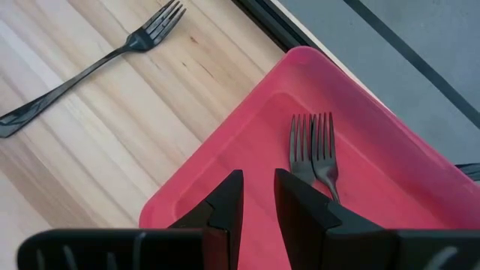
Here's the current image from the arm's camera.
I need to move sideways to line up with the dark grey fork at [324, 157], and the move is 7.2 centimeters to the right.
Depth aside, aligning with the red tray at [402, 187] needs a move of 15.2 centimeters to the right and 7.5 centimeters down.
In the gripper's forward direction, the gap from the tips to the dark grey fork at [324, 157] measures 11.7 centimeters.
In the pointing direction, the distance still to close between the jaws and the red tray at [402, 187] is 11.1 centimeters.
